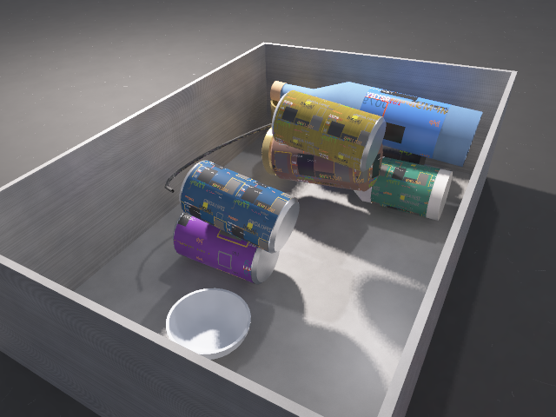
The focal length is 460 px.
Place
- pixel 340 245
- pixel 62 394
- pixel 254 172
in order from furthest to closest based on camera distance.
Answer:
pixel 254 172
pixel 340 245
pixel 62 394

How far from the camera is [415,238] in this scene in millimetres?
629

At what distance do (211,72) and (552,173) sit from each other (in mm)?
560

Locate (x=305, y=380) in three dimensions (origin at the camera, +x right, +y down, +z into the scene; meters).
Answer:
(0.026, 0.168, 0.452)

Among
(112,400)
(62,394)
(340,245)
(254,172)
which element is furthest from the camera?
(254,172)

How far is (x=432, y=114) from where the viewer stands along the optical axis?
0.626 meters

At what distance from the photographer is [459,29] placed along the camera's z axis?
1.451m

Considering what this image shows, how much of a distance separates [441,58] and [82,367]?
116.7 centimetres

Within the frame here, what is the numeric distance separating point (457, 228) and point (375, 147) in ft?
0.625

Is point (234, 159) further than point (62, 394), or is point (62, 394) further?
point (234, 159)

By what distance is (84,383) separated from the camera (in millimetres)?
395

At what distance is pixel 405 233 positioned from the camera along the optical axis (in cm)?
63.8

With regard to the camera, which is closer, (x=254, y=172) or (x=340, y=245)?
(x=340, y=245)

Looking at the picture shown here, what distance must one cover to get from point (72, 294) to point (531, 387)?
0.420m

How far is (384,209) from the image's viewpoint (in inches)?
26.90

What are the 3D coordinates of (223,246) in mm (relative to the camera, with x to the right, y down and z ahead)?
(-64, 44, 535)

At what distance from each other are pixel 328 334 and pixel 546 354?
0.215m

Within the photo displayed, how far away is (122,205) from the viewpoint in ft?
1.930

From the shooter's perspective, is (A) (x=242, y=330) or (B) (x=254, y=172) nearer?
(A) (x=242, y=330)

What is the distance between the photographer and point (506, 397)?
1.455ft

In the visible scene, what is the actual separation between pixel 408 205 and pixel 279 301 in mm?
234

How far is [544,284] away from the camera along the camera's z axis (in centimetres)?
56.3

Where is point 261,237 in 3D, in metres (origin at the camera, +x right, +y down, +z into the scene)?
(-0.018, 0.030, 0.477)
